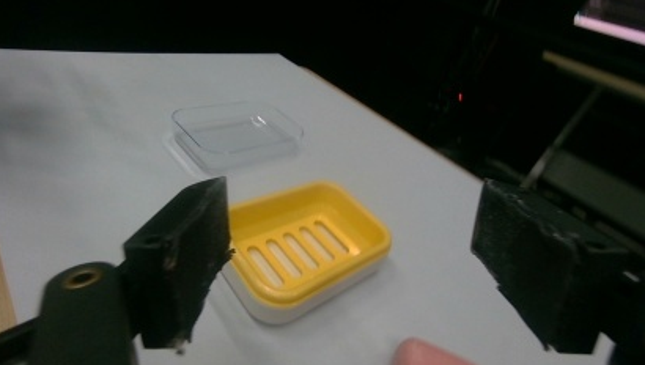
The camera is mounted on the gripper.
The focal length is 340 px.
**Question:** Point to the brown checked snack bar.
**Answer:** I'd need a view that shows the brown checked snack bar, and this one doesn't.

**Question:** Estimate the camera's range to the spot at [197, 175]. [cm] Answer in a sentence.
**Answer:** In camera coordinates, the spot at [197, 175] has a depth of 33.5 cm.

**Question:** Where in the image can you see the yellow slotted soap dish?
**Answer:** [302, 247]

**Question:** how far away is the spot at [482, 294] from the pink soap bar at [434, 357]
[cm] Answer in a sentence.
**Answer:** The straight-line distance between the pink soap bar at [434, 357] and the spot at [482, 294] is 12.3 cm.

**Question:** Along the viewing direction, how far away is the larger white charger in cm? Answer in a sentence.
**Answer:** I don't see any larger white charger in this image.

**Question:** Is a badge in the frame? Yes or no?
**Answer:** no

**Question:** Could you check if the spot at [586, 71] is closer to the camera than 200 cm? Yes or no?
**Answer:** yes

